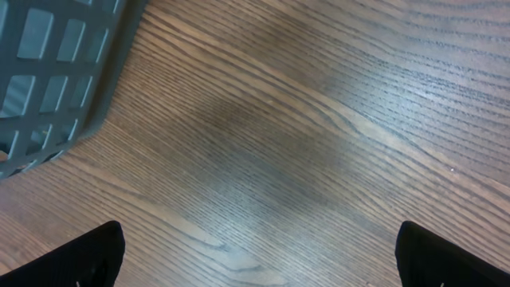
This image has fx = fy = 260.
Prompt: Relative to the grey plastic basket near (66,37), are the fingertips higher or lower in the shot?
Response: Lower

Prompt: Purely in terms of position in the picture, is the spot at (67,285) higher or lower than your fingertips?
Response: Lower

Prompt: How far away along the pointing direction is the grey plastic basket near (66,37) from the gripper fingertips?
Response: 10.3 centimeters

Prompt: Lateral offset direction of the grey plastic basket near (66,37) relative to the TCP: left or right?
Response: Left

